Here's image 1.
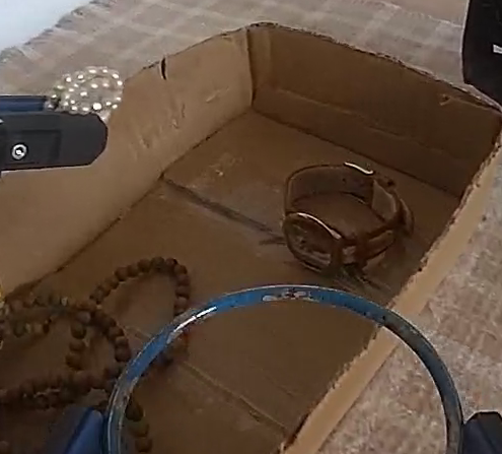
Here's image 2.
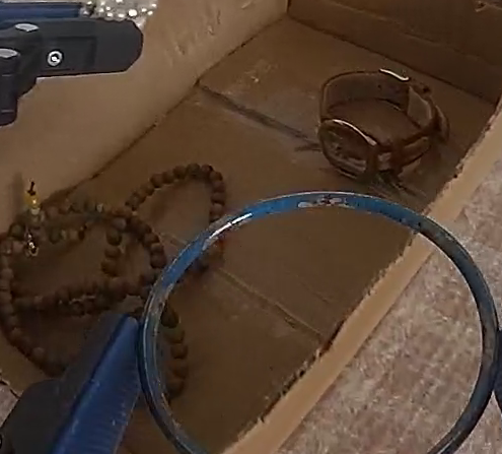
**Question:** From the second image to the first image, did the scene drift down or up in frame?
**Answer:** Down

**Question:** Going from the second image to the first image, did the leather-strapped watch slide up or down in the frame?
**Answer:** Down

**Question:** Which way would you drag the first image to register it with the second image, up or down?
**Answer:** Up

